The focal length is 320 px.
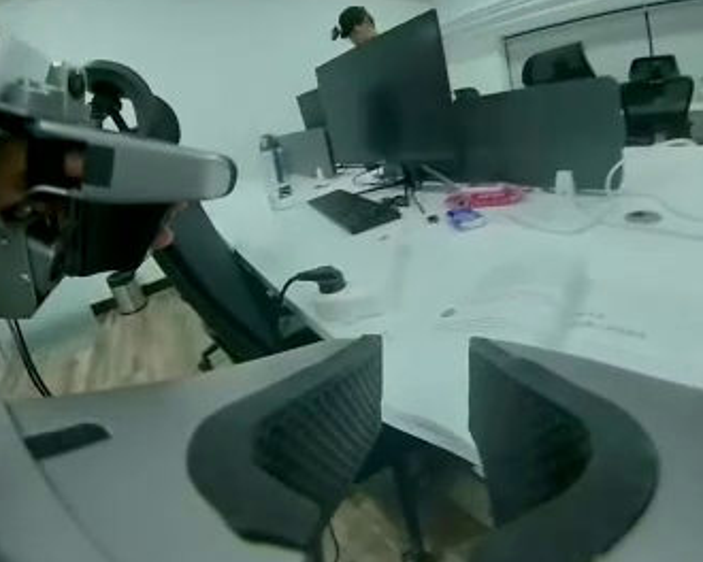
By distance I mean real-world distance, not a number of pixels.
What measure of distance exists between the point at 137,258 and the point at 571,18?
4.205m

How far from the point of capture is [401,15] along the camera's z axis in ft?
9.797

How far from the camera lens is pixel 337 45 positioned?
2758 mm

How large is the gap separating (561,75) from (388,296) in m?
1.318

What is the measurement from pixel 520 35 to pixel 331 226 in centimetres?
403.3

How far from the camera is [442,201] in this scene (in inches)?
30.15

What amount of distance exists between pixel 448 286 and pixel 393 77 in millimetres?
590

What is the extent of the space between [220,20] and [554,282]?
3.228m

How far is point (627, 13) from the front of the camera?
171.1 cm

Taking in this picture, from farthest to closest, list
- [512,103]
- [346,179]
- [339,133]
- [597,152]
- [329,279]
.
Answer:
1. [346,179]
2. [339,133]
3. [512,103]
4. [597,152]
5. [329,279]

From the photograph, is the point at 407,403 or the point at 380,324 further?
the point at 380,324

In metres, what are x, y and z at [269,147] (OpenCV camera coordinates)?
(-0.291, -0.429, 1.026)

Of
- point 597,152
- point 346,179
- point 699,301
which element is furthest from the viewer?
point 346,179

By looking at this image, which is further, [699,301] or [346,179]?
[346,179]

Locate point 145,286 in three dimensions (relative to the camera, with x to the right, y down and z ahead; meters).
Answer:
(-1.687, 0.121, 2.604)

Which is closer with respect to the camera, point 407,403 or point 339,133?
point 407,403

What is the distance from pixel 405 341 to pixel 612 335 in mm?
206

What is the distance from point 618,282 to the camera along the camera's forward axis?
0.300 metres

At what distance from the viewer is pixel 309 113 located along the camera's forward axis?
169.6 centimetres

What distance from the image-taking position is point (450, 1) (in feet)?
9.198

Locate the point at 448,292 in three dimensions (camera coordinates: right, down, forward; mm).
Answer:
(124, 19, 412)

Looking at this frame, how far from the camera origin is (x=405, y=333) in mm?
368

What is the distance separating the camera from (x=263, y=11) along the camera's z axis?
2330 mm
